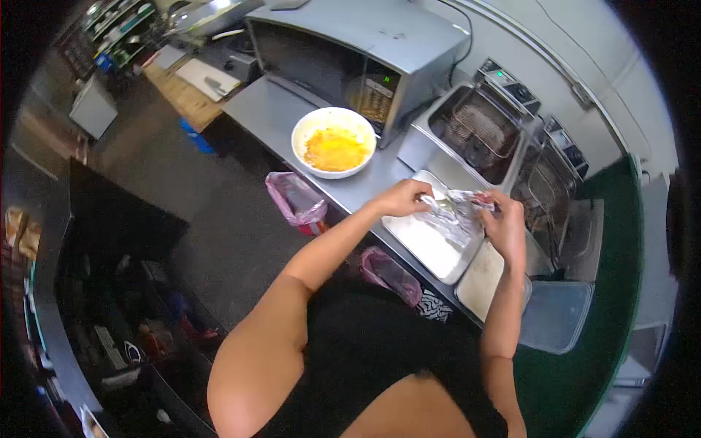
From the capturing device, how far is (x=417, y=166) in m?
0.585

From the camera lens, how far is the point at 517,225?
252mm

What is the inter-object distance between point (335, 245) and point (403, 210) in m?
0.134

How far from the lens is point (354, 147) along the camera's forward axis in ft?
1.902

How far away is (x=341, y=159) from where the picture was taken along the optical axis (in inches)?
22.63

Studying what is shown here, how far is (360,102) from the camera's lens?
0.493m

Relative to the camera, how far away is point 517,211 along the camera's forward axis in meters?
0.253

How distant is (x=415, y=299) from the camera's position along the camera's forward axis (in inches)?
27.15

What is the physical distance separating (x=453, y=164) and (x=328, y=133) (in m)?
0.366

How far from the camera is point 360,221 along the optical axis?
377 mm

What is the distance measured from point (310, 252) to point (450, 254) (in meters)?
0.374

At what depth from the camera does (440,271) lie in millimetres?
509

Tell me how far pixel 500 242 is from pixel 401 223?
265 mm

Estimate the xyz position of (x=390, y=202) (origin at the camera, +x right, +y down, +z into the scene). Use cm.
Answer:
(8.0, -3.9, 38.0)

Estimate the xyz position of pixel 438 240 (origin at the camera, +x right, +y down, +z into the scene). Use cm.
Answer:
(24.2, 3.9, 53.4)

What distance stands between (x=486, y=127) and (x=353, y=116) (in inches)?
15.98

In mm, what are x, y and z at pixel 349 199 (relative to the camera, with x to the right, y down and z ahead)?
(16, -67, 573)

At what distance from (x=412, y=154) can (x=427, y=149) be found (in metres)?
0.048
